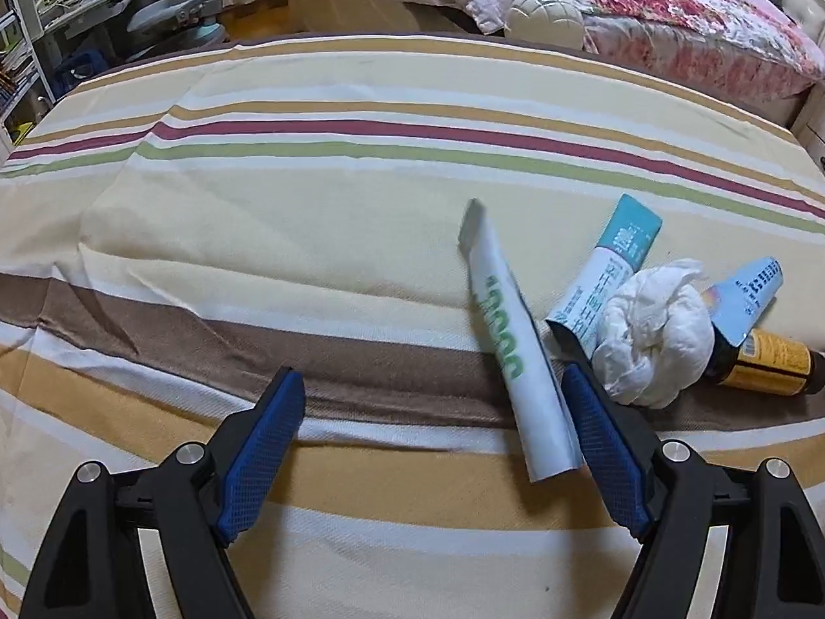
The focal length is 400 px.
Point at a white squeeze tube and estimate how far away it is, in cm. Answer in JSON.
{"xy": [547, 432], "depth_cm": 9.7}
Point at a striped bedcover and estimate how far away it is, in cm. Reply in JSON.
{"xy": [206, 222], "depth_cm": 15.3}
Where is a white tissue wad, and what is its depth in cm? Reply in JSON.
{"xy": [654, 350], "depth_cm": 10.1}
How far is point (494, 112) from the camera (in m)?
0.21
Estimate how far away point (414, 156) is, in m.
0.18
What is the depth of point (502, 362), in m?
0.11
